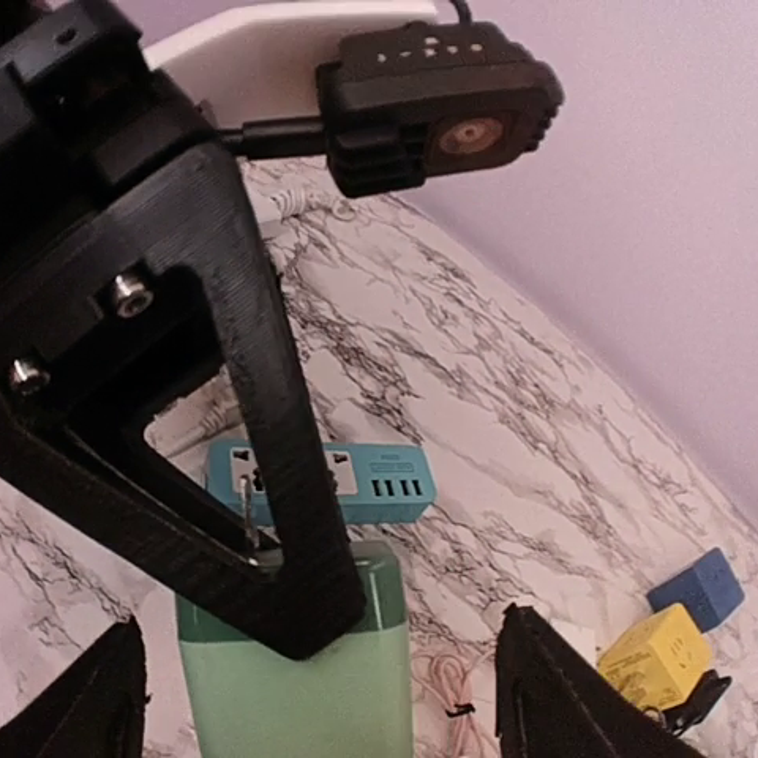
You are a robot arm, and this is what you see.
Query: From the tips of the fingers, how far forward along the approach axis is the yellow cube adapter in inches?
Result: 4.4 inches
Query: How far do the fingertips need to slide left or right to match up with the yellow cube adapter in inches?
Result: 9.6 inches to the right
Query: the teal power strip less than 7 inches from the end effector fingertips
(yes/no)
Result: no
